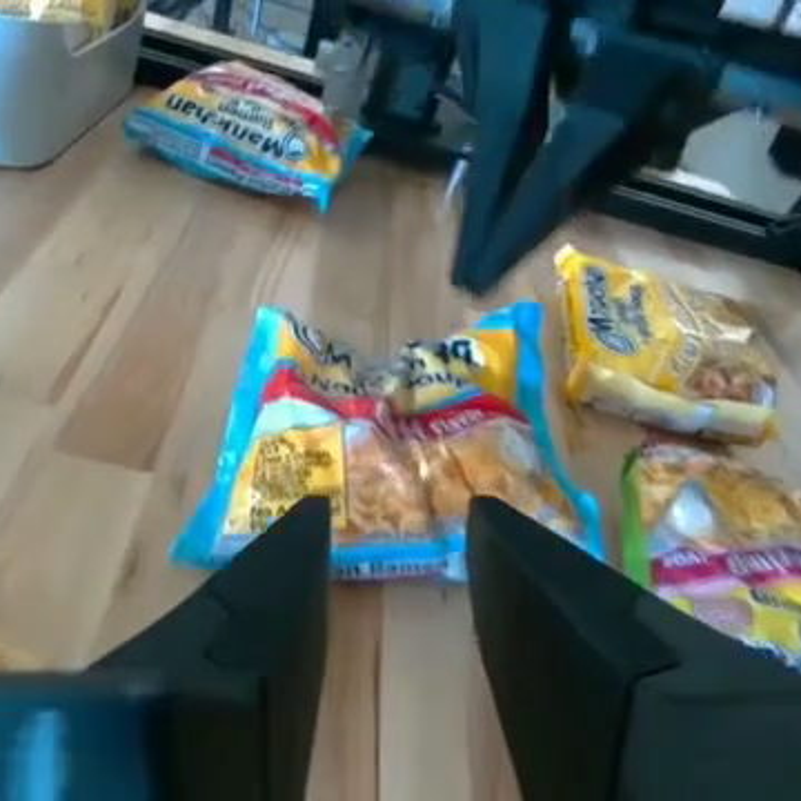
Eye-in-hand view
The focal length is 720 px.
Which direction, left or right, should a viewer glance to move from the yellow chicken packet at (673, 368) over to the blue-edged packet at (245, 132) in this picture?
Left.
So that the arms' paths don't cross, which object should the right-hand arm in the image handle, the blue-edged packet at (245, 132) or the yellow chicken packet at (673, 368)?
The yellow chicken packet.
